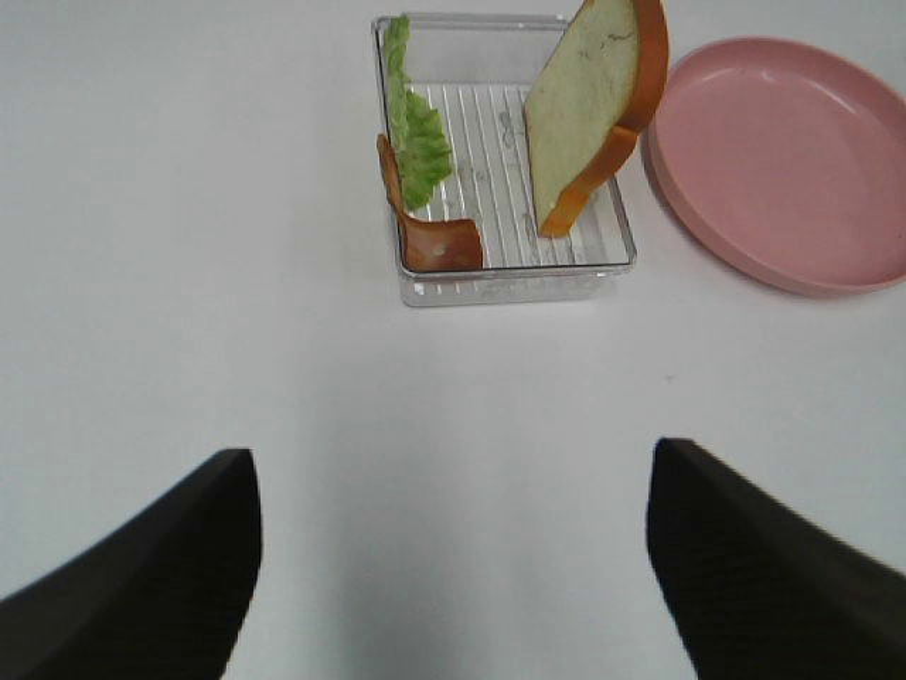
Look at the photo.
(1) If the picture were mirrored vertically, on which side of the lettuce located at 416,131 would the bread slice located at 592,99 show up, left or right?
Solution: Right.
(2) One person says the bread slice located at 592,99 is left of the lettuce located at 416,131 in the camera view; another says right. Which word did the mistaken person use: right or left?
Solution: Left.
